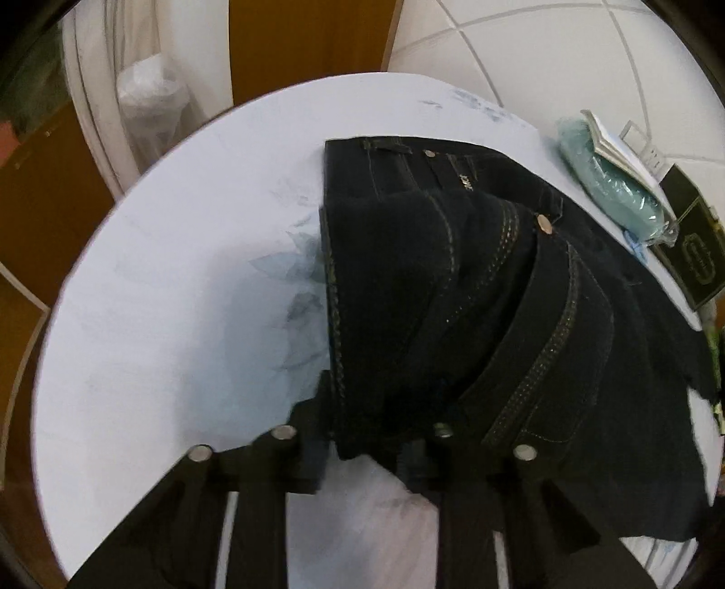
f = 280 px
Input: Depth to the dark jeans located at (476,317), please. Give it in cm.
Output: About 10.8 cm.
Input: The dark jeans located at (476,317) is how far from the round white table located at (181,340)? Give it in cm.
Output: About 15.4 cm.
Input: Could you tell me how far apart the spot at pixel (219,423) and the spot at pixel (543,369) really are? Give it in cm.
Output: About 15.8 cm.
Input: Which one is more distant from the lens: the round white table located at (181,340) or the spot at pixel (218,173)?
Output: The spot at pixel (218,173).
